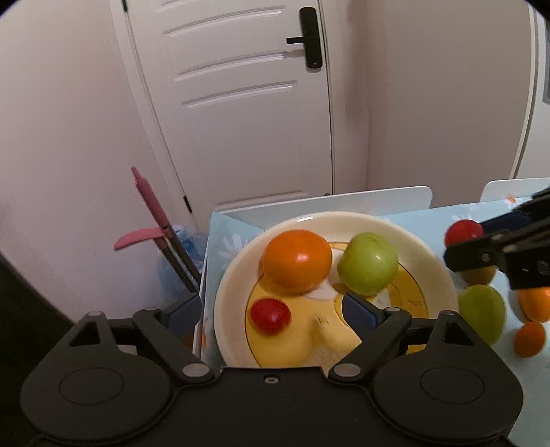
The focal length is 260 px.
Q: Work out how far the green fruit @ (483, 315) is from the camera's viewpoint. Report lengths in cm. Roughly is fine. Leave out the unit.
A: 14
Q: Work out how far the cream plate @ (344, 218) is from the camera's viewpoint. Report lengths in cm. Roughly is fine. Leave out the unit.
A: 26
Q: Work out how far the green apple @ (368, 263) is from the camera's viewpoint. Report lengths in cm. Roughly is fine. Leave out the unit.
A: 19
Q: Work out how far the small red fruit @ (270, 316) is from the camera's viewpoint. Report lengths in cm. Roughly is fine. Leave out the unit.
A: 19
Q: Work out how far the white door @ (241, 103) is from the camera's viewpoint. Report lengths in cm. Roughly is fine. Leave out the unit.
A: 97
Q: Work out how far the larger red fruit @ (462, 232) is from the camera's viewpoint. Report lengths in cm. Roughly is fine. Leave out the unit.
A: 14
